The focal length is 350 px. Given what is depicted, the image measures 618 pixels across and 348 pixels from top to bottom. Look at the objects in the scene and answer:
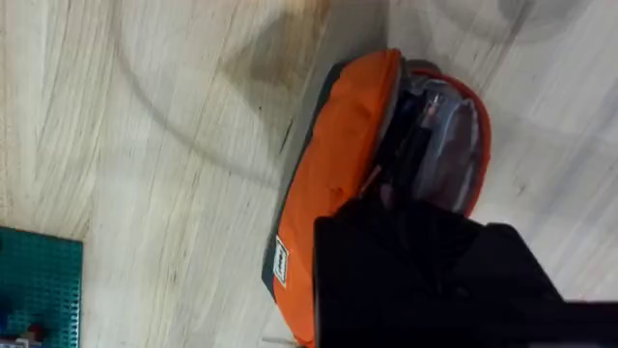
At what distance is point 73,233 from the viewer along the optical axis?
0.310 meters

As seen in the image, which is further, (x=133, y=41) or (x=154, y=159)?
(x=154, y=159)

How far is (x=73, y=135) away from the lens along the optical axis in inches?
10.88

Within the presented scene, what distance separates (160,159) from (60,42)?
0.105 m

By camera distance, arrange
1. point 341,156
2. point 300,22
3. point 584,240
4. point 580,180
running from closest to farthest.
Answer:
point 341,156
point 300,22
point 580,180
point 584,240

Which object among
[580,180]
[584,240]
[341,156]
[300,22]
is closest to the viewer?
[341,156]

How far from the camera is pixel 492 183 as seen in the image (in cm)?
30.5

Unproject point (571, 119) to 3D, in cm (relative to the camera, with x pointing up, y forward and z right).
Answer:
(4.7, 28.5, 21.5)

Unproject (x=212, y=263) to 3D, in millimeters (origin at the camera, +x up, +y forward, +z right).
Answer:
(-80, 327, -87)

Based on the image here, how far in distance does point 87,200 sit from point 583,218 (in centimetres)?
44.1

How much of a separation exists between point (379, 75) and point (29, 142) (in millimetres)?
272

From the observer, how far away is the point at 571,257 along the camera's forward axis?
1.109 feet

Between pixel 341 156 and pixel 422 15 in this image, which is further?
pixel 422 15

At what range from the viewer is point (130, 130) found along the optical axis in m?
0.276

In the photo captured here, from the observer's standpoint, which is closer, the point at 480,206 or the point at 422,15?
the point at 422,15

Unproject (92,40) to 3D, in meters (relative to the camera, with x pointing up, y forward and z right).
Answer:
(0.098, 0.250, -0.152)

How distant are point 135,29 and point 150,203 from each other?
0.138 m

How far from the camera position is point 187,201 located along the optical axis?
0.989ft

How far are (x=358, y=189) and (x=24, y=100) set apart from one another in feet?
0.847

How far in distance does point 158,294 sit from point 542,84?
37.9 cm

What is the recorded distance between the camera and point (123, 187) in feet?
0.966

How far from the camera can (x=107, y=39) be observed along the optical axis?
0.821 ft

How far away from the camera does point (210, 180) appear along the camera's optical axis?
0.967 feet
